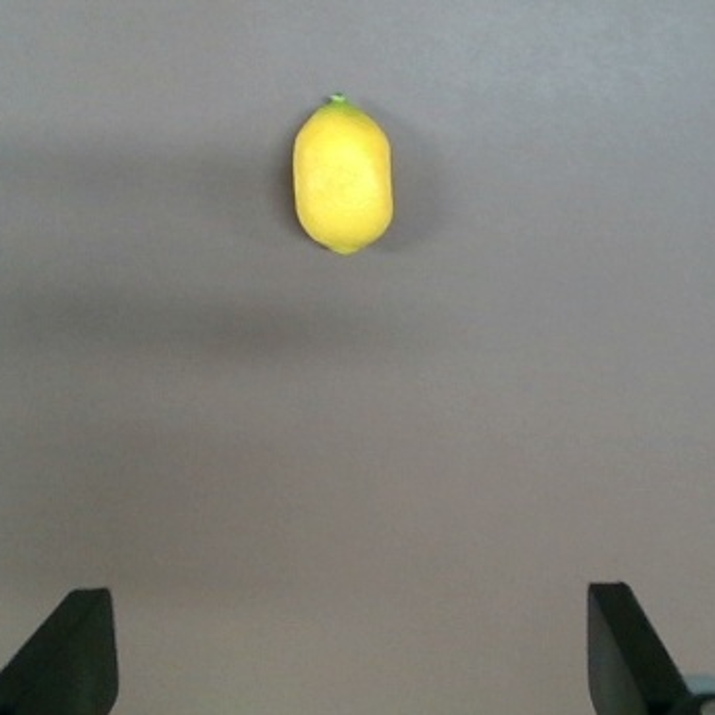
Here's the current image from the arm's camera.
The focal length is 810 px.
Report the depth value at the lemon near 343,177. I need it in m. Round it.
0.46
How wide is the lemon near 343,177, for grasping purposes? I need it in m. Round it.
0.06
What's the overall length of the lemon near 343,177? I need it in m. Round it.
0.09
